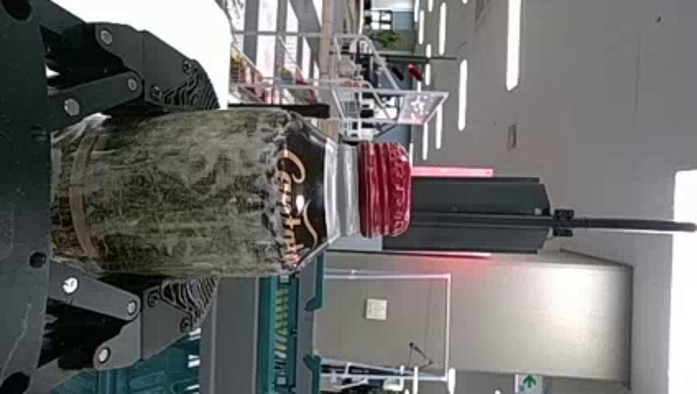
[INFO] true distance pixel <567, 38> to pixel <536, 71>: 0.5 meters
[INFO] estimated depth of the red-capped bottle at <239, 192>: 0.1 meters
[INFO] pixel <658, 307> compared to pixel <563, 163>, nearer: pixel <658, 307>
[INFO] pixel <341, 273> → the red-capped bottle at <239, 192> length: 2.2 meters
[INFO] pixel <508, 250> depth value: 1.6 meters
[INFO] pixel <640, 63> to pixel <508, 250> straight line: 1.7 meters
